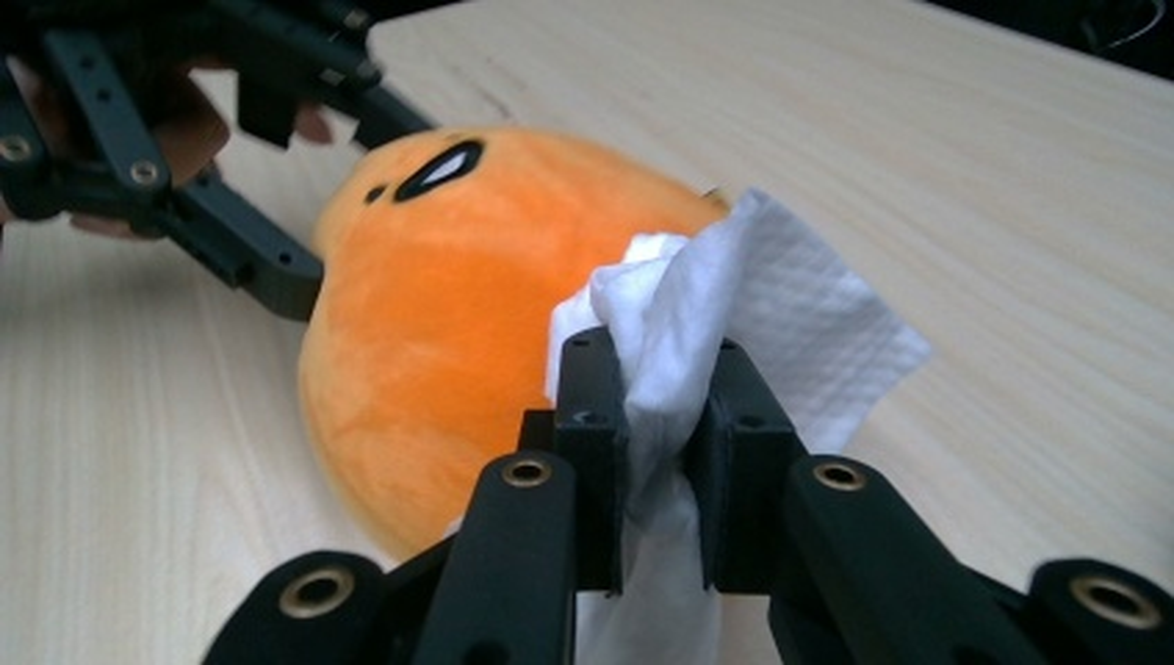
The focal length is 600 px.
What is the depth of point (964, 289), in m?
0.243
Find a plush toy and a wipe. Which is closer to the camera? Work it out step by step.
Plush toy: pixel (474, 223), depth ≈ 13.4 cm
Wipe: pixel (707, 281), depth ≈ 8.8 cm
Depths: 8.8 < 13.4
Answer: wipe
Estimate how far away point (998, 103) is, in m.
0.346
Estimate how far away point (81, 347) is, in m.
0.244
